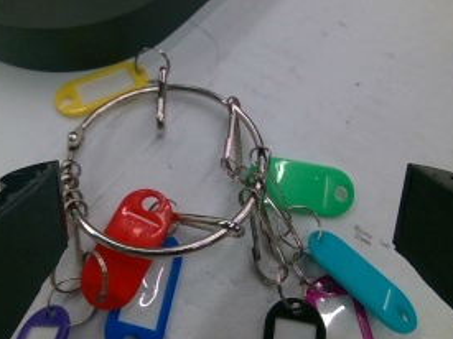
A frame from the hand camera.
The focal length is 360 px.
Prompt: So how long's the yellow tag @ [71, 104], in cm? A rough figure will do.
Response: about 5cm

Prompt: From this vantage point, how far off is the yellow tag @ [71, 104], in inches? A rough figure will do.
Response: about 7in

